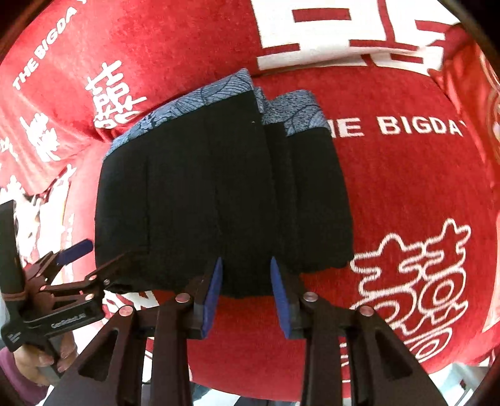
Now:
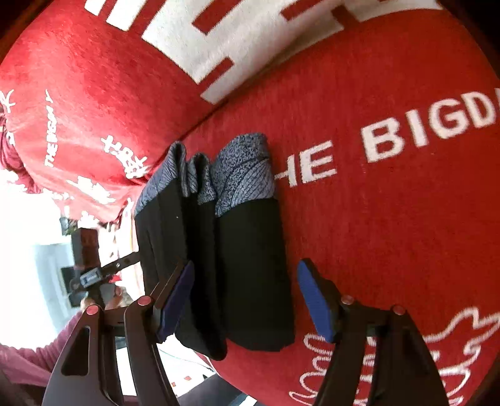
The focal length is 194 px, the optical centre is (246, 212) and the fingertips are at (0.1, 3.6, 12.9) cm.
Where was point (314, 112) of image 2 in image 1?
[346, 100]
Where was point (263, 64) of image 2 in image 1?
[313, 61]
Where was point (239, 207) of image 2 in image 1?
[318, 129]
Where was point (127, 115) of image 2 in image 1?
[168, 41]
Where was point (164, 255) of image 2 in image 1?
[209, 174]
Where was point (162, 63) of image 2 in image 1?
[247, 17]
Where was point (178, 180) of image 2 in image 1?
[253, 94]
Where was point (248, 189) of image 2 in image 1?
[321, 121]
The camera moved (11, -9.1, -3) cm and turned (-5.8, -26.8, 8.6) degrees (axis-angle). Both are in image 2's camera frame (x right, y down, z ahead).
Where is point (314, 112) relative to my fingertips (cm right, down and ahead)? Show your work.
Same point in image 1: (346, 100)
Lens distortion: too large to triangulate
Depth ≈ 12.5 cm
Right of the camera ≈ 5.1 cm
Down from the camera ≈ -7.5 cm
Offset = (right, down, depth) - fingertips = (5.1, -7.5, 12.5) - (0.1, 3.6, 12.9) = (5.0, -11.1, -0.4) cm
Is that point where the fingertips would close? no
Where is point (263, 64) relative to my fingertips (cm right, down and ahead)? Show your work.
Same point in image 1: (313, 61)
Lens distortion: too large to triangulate
Depth ≈ 14.2 cm
Right of the camera ≈ 1.6 cm
Down from the camera ≈ -13.8 cm
Offset = (right, down, depth) - fingertips = (1.6, -13.8, 14.2) - (0.1, 3.6, 12.9) = (1.5, -17.4, 1.3) cm
Is that point where the fingertips would close? no
